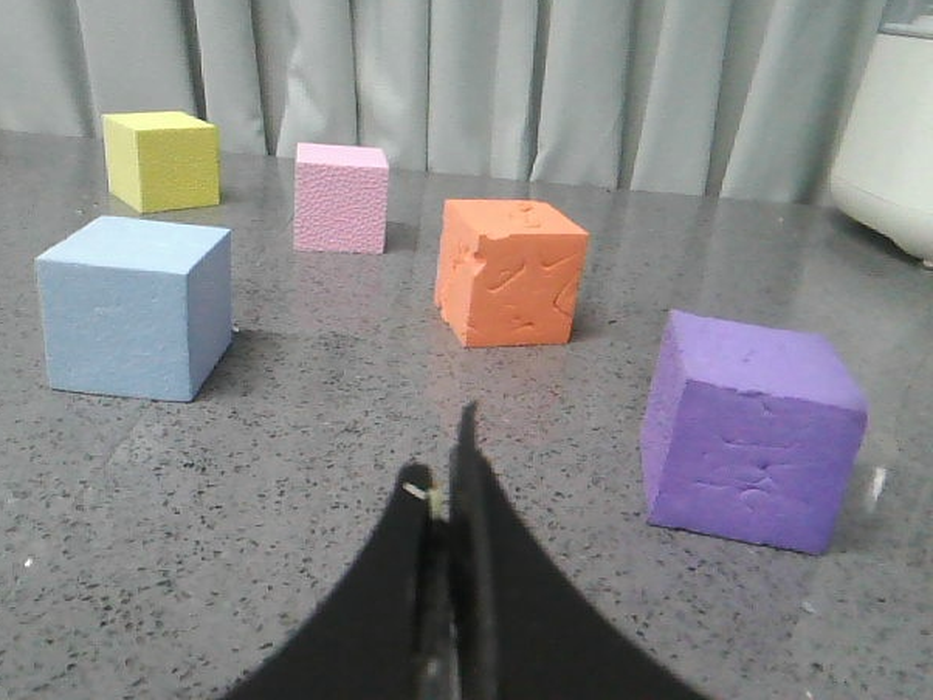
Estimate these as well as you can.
(1) Tell me if the purple cube at (x=755, y=420) is further right than the fingers.
Solution: yes
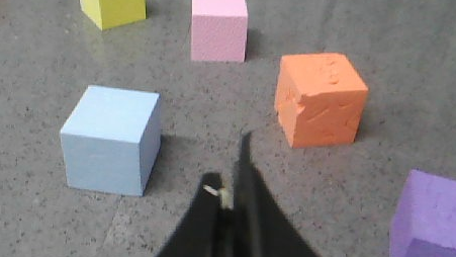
(2) Tell me if the purple cube at (x=451, y=243) is further right than the fingers.
Solution: yes
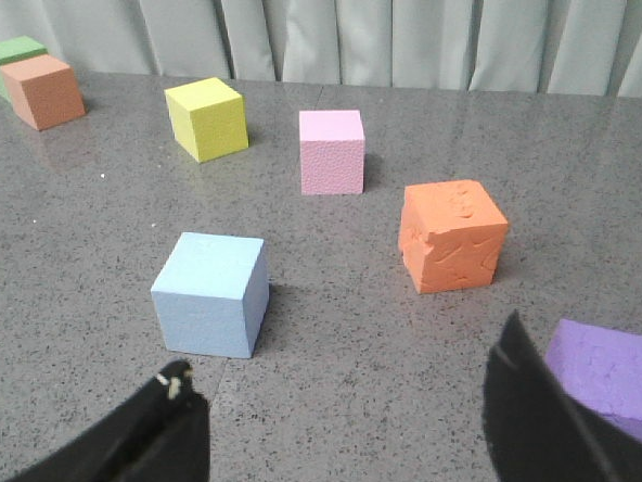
(3) Tell me if the purple cube at (x=619, y=373) is further right than the fingers.
Solution: yes
